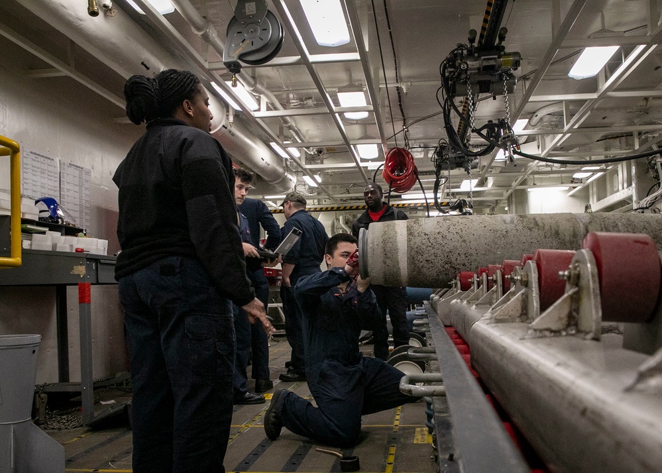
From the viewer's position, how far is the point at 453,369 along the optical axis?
3.34ft

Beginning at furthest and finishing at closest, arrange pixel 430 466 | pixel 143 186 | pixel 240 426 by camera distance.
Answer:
pixel 240 426 > pixel 430 466 > pixel 143 186

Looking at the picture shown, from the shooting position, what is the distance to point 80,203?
175 inches

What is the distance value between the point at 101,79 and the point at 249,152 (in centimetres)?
173

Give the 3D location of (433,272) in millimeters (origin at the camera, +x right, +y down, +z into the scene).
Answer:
(501, 176, 2559)

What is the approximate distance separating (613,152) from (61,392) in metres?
7.55

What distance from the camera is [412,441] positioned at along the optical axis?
2484 millimetres

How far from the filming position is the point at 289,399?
2502 millimetres

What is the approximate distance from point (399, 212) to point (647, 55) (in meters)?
2.35

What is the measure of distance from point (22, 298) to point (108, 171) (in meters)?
1.51

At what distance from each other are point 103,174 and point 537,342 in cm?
478

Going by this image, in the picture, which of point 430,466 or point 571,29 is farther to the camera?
point 571,29

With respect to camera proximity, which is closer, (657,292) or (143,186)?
(657,292)

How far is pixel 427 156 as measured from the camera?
29.6 ft

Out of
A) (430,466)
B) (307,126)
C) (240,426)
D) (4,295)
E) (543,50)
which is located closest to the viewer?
(430,466)

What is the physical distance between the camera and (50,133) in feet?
13.5

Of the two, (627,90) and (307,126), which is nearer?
(627,90)

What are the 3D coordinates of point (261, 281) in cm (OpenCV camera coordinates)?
(-51, 33, 385)

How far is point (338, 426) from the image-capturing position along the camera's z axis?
236 cm

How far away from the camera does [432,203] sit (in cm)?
1096

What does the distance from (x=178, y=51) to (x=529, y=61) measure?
3.59 meters

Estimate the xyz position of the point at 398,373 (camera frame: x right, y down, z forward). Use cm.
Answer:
(33, 66, 254)

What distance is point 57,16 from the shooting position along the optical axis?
2.82 metres
